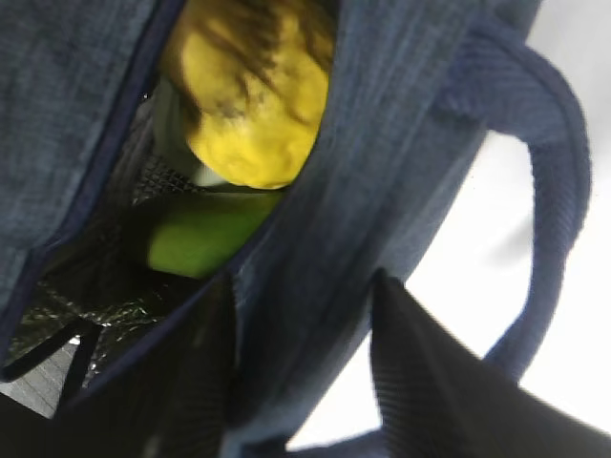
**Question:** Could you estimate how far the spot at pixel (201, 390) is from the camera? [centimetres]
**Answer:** About 8.3 centimetres.

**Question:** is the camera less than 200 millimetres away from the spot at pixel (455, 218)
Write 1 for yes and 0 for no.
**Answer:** 0

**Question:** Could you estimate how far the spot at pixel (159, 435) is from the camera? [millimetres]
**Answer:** About 60 millimetres.

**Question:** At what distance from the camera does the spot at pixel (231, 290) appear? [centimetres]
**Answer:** About 11.0 centimetres.

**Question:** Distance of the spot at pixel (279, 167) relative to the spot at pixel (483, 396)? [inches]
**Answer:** About 3.9 inches.

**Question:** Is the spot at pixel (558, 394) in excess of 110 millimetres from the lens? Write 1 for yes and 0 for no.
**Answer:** 1

